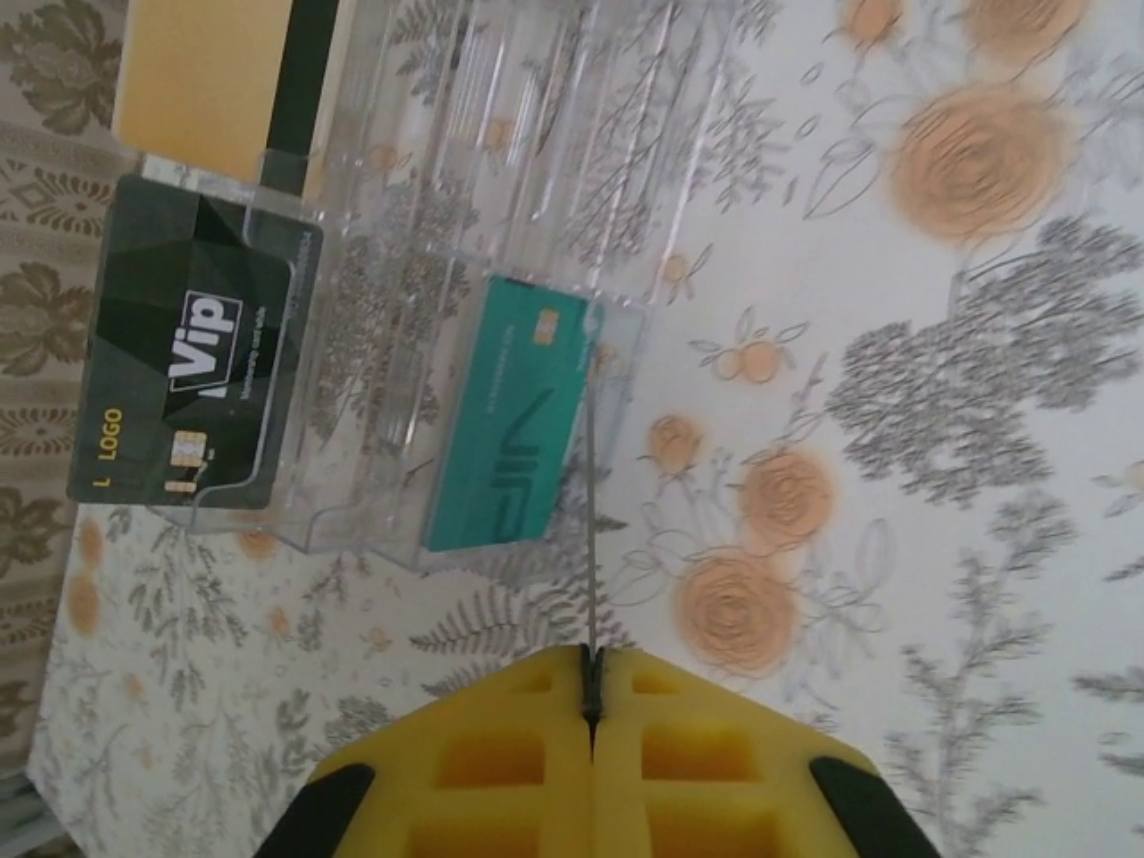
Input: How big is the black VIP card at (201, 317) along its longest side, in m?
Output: Roughly 0.09 metres.
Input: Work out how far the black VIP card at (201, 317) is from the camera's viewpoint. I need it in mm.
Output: Looks like 201 millimetres.
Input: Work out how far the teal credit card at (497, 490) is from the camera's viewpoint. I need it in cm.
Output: Maybe 23 centimetres.
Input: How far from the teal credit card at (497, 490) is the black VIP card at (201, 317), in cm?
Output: About 10 centimetres, straight-line.
